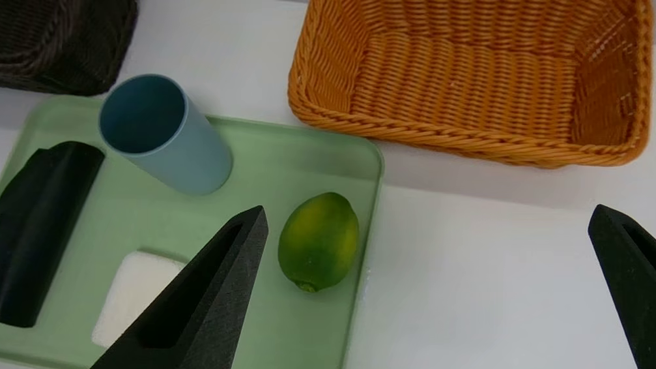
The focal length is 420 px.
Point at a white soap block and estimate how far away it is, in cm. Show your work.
Pixel: (148, 271)
Edges: (94, 326), (160, 256)
Apparent span = √((160 - 94)² + (326 - 256)²) = 96 px
Physical span ≈ 7.9 cm
Depth = focal length × physical span / apparent span = 420 × 7.9 / 96 = 34.6 cm
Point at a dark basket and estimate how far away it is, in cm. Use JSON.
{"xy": [49, 44], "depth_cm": 35.8}
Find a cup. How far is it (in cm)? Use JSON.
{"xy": [156, 129], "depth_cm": 38.2}
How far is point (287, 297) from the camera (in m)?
0.390
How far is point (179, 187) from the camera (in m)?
0.389
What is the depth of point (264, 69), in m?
0.466
